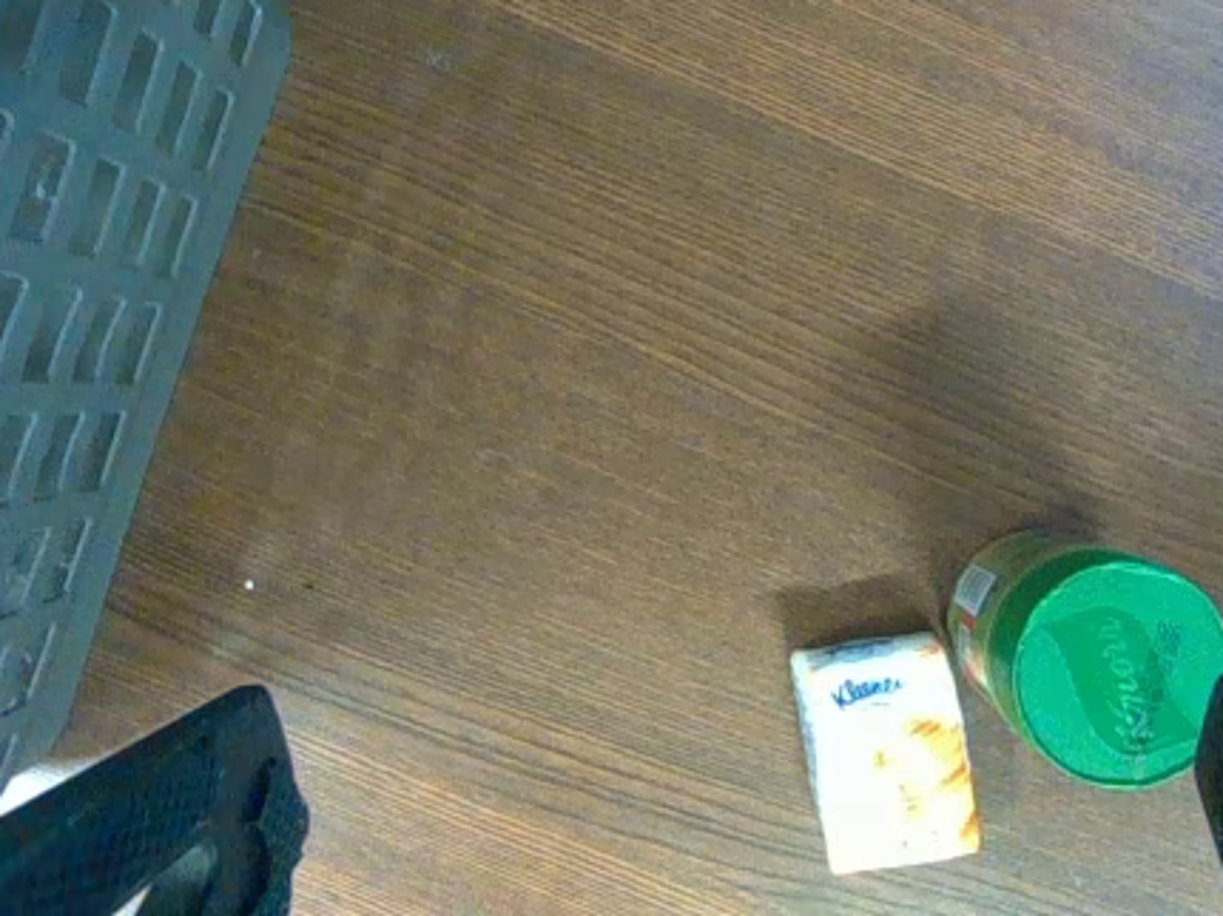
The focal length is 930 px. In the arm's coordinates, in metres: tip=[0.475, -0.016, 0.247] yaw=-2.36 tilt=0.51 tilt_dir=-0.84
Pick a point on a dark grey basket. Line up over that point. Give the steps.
Dark grey basket: at (61, 18)
Spot straight below the gripper: (728, 533)
Offset right in the image ≈ -0.160 m
Offset up in the image ≈ 0.131 m
Image right, in the arm's axes = (cos(yaw), sin(yaw)) = (cos(-2.36), sin(-2.36)) = (-0.710, -0.704)
Image up, in the arm's axes = (-sin(yaw), cos(yaw)) = (0.704, -0.710)
Move = offset right × image right + offset up × image up = -0.160 × (-0.710, -0.704) + 0.131 × (0.704, -0.710) = (0.206, 0.020) m
Target = tip + move = (0.475, -0.016) + (0.206, 0.020) = (0.681, 0.004) m
Distance to move = √(0.206² + 0.020²) = 0.207 m
Already lined up (within 0.02 m)? 0.207 ≥ 0.02, so no
